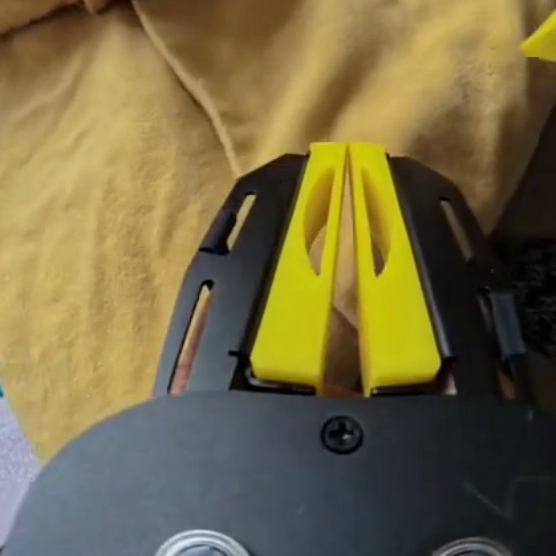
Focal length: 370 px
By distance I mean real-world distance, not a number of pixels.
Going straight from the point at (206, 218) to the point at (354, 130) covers 113 millimeters.
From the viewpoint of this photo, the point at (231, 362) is 73 millimeters away.
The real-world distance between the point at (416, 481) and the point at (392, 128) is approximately 213 millimeters.
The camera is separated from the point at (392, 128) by 216 millimeters.
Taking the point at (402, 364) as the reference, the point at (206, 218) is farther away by 171 millimeters.
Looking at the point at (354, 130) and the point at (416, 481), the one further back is the point at (354, 130).
